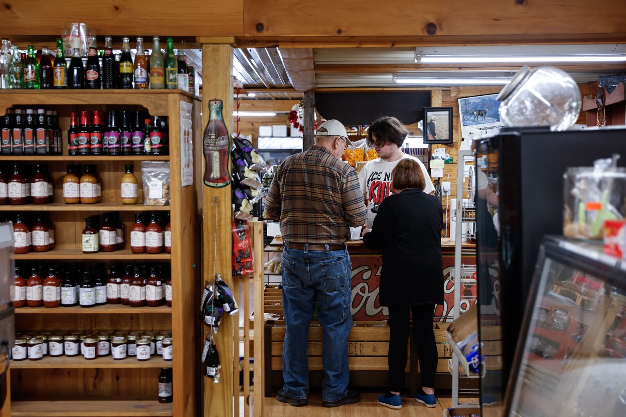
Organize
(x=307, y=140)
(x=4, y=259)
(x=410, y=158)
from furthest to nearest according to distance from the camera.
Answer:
(x=307, y=140) > (x=410, y=158) > (x=4, y=259)

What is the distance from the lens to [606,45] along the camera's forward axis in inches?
193

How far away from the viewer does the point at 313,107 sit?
723cm

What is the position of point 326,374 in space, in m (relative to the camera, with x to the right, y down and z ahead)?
(0.09, 1.13, 3.80)

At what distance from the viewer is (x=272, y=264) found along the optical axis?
466 centimetres

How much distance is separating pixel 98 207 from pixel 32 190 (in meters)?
0.44

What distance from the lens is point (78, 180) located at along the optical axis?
3082 mm

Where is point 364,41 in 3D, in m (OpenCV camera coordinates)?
(0.28, -0.92, 3.07)

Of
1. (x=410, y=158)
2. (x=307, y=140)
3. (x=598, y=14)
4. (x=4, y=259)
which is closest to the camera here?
(x=4, y=259)

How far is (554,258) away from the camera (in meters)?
1.38

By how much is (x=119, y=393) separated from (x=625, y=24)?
3.55 metres

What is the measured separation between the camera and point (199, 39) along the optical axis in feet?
9.86

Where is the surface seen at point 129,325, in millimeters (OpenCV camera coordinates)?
(-1099, 700, 3332)

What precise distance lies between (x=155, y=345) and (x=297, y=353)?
3.31 ft

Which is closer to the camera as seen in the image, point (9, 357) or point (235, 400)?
point (9, 357)

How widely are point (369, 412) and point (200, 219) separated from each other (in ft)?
5.68

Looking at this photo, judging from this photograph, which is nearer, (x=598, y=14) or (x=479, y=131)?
(x=598, y=14)

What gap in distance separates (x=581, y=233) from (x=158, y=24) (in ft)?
7.99

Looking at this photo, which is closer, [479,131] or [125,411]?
[125,411]

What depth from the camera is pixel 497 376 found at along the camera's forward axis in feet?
5.96

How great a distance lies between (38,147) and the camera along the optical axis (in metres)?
3.00

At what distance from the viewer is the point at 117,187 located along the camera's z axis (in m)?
3.25

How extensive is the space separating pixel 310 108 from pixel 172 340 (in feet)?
15.4
